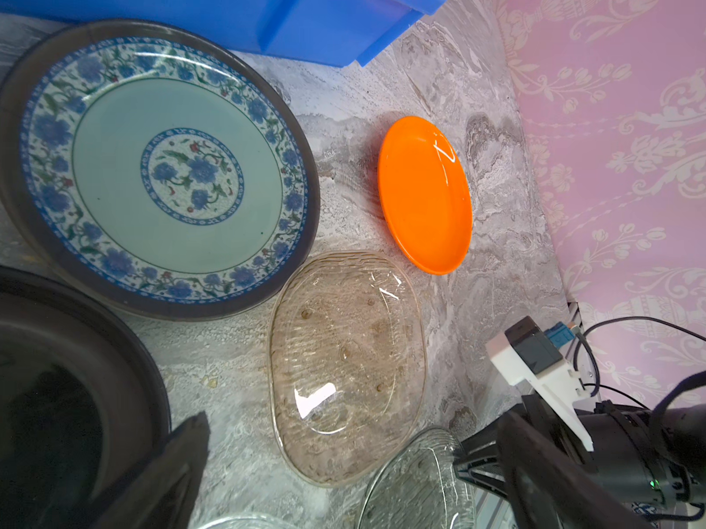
camera to the teal plate at (170, 170) distance pls
A. 16.4 cm B. 9.2 cm

A.

nearer the camera? the point at (115, 387) or the point at (468, 142)
A. the point at (115, 387) B. the point at (468, 142)

A.

Tell me the distance from the viewpoint to the point at (510, 331).
A. 25.4 cm B. 75.0 cm C. 128.7 cm D. 43.6 cm

A.

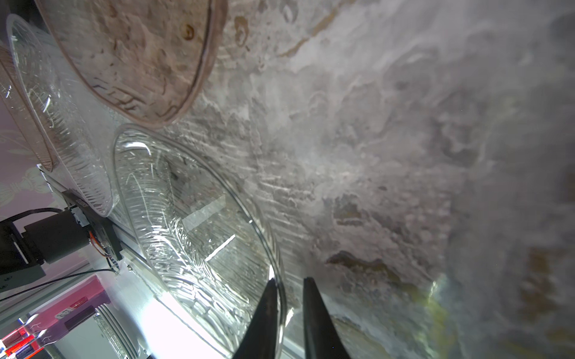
camera to the point at (414, 118) distance pls
A. 10.9 cm B. 5.5 cm

B.

nearer the camera? the point at (353, 280) or the point at (184, 220)
A. the point at (184, 220) B. the point at (353, 280)

B.

Tell me the distance from the viewpoint to the point at (130, 254).
A. 29.1 cm B. 55.1 cm

A.

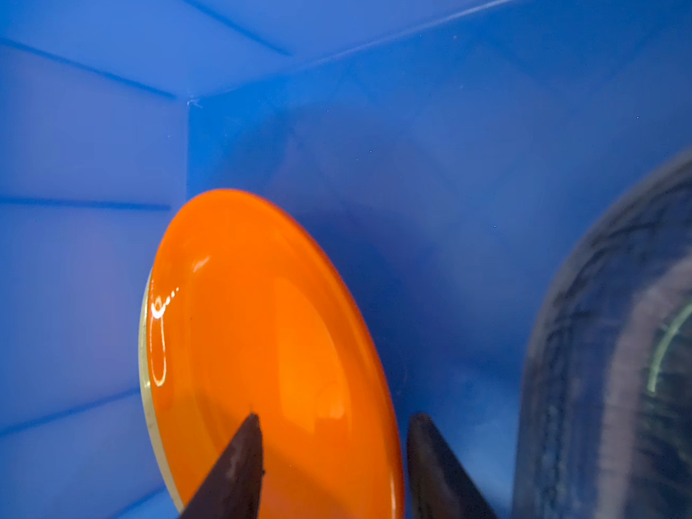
camera to the point at (404, 379) distance pls
A. 6.9 cm B. 2.0 cm C. 3.8 cm D. 12.7 cm

D.

nearer the camera? the orange plate at (251, 317) or the point at (424, 286)
A. the orange plate at (251, 317) B. the point at (424, 286)

B.

Tell me the distance from the viewpoint to the point at (444, 201).
A. 11.5 cm B. 20.3 cm

A.

